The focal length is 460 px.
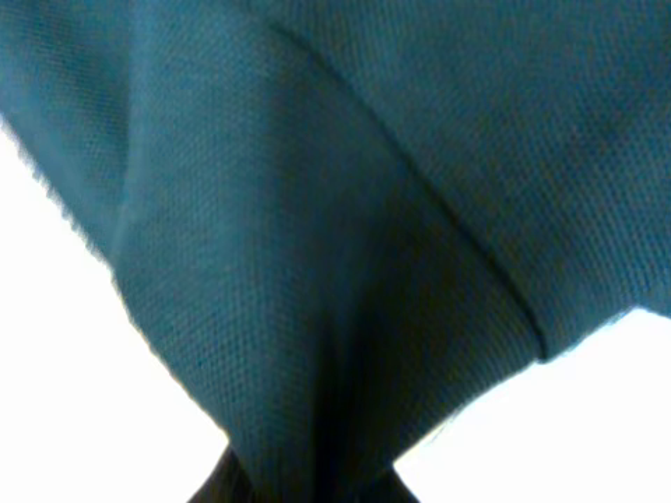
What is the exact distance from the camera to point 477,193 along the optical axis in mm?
93

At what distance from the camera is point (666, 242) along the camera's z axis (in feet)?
0.297

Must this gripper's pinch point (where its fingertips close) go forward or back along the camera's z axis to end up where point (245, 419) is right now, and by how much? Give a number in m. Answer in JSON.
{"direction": "back", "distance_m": 0.018}

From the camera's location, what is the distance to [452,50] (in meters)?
0.090

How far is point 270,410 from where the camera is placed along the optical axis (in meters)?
0.078

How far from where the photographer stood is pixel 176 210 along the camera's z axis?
3.62 inches

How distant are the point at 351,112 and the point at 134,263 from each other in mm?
56

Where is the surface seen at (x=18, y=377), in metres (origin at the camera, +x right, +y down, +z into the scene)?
(-0.095, 0.038, 0.129)

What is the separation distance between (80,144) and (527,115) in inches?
3.81

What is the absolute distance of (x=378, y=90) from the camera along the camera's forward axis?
3.60 inches

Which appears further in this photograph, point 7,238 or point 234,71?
point 7,238

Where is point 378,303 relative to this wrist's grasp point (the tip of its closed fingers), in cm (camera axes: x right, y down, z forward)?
(1.6, -2.3, 0.2)

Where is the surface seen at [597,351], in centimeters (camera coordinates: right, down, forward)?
(6.0, 2.3, 10.7)

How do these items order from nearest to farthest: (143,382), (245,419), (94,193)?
(245,419)
(94,193)
(143,382)

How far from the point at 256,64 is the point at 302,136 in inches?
0.64

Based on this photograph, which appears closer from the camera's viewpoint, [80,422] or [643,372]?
[643,372]

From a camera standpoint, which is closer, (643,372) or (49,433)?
(643,372)

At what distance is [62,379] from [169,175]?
0.078m

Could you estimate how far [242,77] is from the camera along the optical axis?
0.087 metres

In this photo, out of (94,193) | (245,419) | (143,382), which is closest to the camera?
(245,419)

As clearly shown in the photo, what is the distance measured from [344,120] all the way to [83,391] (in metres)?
0.108

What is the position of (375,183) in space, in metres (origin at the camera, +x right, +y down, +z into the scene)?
(0.008, -0.014, 0.096)

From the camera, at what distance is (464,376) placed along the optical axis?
95 millimetres

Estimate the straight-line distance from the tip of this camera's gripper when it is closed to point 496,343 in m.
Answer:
0.043

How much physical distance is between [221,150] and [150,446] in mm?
94

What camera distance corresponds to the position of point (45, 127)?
0.100 meters

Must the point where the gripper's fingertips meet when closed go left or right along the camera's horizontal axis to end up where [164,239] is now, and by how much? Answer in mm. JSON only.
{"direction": "left", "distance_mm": 29}
